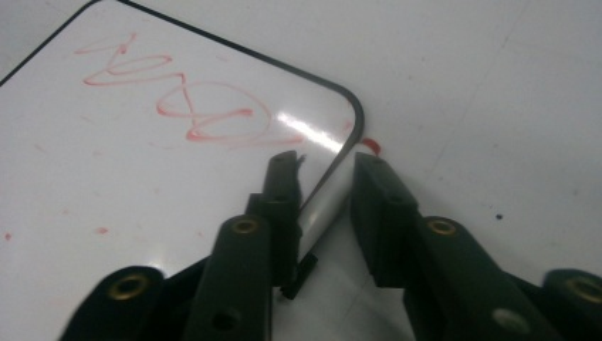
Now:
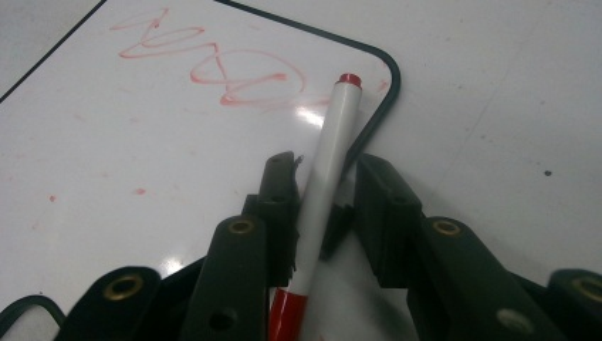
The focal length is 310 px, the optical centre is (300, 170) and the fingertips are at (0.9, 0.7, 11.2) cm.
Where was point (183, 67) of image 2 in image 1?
[150, 98]
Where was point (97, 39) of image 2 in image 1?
[60, 62]
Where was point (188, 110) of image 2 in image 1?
[153, 144]
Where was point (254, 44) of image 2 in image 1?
[222, 77]
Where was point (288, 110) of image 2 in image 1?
[255, 148]
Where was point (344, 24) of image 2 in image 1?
[310, 59]
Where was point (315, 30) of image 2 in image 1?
[282, 64]
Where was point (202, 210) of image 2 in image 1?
[165, 253]
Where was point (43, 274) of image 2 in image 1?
out of view
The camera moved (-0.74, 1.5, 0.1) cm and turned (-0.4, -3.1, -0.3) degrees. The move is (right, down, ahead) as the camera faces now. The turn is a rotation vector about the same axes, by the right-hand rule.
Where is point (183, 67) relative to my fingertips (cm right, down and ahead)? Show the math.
Same point in image 1: (150, 98)
Lens distortion: small
Corrected for the turn = (150, 98) rotated by (0.4, 3.1, 0.3) degrees = (170, 97)
Disparity in y = 97 − 67 = 30 px
Pixels from centre = 97 − 170 = -73 px
Depth = (focal length × move down − pixels from centre × move ahead) / disparity = (310 × 1.5 − (-73) × 0.1) / 30 = (465 − (-7.3)) / 30 = 472.3 / 30 = 15.7 cm
Right of the camera = (x − centre x) × depth / focal length = (183 − 300) × 15.7 / 310 = -5.9 cm
Down from the camera = (y − centre y) × depth / focal length = (67 − 170) × 15.7 / 310 = -5.2 cm
Offset = (right, down, depth) − fingertips = (-5.9, -5.2, 15.7) − (0.9, 0.7, 11.2) = (-6.8, -5.9, 4.5) cm
Between the fingers? no
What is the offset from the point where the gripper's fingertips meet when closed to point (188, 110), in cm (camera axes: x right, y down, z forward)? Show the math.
Same point in image 1: (153, 144)
Lens distortion: small
Corrected for the turn = (153, 144) rotated by (0.4, 3.1, 0.3) degrees = (173, 142)
Disparity in y = 142 − 110 = 32 px
Pixels from centre = 142 − 170 = -28 px
Depth = (focal length × move down − pixels from centre × move ahead) / disparity = (310 × 1.5 − (-28) × 0.1) / 32 = (465 − (-2.8)) / 32 = 467.8 / 32 = 14.6 cm
Right of the camera = (x − centre x) × depth / focal length = (188 − 300) × 14.6 / 310 = -5.3 cm
Down from the camera = (y − centre y) × depth / focal length = (110 − 170) × 14.6 / 310 = -2.8 cm
Offset = (right, down, depth) − fingertips = (-5.3, -2.8, 14.6) − (0.9, 0.7, 11.2) = (-6.2, -3.5, 3.4) cm
Between the fingers? no
